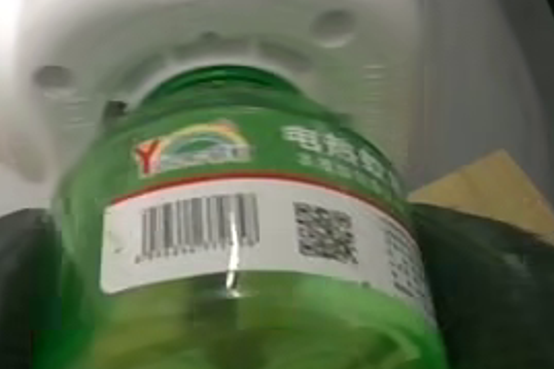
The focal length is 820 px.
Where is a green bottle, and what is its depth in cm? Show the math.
Position in the image: (239, 334)
Opposite edges: (60, 275), (423, 275)
Apparent span = 423 - 60 = 363 px
Physical span ~ 3.4 cm
Distance from the camera = focal length * physical span / apparent span = 820 * 3.4 / 363 = 7.7 cm
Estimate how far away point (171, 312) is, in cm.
7.4
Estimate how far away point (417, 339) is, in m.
0.071
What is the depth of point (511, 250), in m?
0.076
